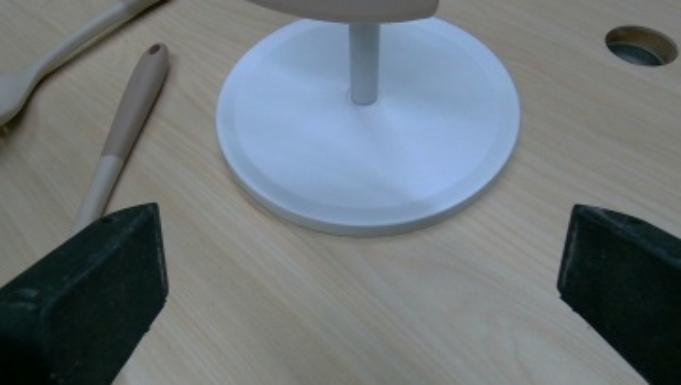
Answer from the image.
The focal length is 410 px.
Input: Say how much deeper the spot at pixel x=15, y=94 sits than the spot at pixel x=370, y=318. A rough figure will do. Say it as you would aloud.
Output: nine centimetres
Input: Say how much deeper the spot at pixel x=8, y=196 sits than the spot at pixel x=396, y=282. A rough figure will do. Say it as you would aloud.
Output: four centimetres
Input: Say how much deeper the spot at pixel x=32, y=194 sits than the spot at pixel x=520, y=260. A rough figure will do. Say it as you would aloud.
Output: four centimetres
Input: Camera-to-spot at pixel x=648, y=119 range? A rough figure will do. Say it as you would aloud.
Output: twenty-eight centimetres
